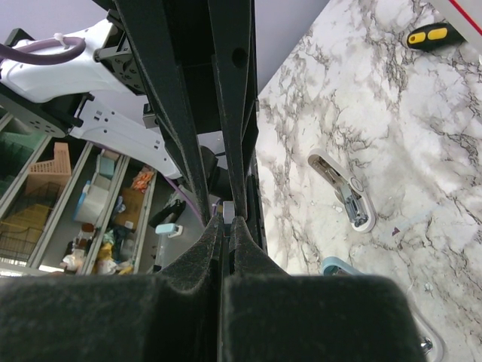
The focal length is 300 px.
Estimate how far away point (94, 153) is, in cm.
277.2
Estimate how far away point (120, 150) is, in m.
0.507
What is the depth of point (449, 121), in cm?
29.6
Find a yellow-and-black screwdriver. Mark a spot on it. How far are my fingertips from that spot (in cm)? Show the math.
Where the fingertips would meet: at (231, 222), depth ≈ 14.9 cm
Yellow-and-black screwdriver: at (427, 38), depth ≈ 32.8 cm
Forward = object depth - fingertip depth = 32.8 - 14.9 = 17.9 cm
Right of the fingertips ≈ 21.3 cm
Down from the fingertips ≈ -18.2 cm
Straight-line distance = √(forward² + right² + down²) = √(17.9² + 21.3² + (-18.2)²) = 33.2 cm
